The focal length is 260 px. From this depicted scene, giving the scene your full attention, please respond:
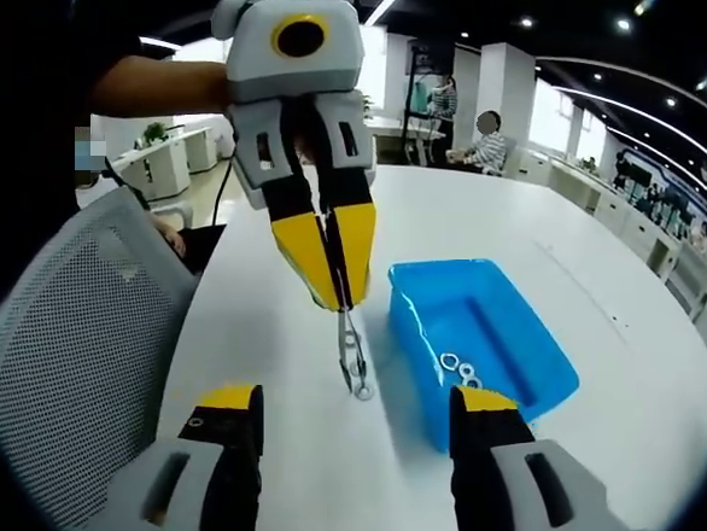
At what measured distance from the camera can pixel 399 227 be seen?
1.342 ft

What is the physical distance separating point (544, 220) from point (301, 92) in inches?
25.98

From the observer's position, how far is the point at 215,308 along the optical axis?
0.246m

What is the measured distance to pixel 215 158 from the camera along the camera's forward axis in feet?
11.322

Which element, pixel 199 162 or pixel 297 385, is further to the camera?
pixel 199 162

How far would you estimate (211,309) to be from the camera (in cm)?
24.3

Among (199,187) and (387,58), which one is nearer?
(199,187)

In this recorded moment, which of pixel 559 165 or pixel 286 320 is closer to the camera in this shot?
pixel 286 320

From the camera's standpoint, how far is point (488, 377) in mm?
189

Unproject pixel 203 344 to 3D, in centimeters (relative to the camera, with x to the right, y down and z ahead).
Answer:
(-14.5, 7.4, 20.6)

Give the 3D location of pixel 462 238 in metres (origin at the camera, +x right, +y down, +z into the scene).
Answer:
(0.182, -0.046, 0.396)

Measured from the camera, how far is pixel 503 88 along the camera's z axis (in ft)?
8.892

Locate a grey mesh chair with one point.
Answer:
[57,366]

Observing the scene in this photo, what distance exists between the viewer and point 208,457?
0.047 meters

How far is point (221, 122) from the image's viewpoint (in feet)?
10.895

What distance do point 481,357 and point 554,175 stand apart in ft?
10.434

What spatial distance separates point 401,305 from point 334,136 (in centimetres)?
14.1

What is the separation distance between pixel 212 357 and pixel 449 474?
218 mm
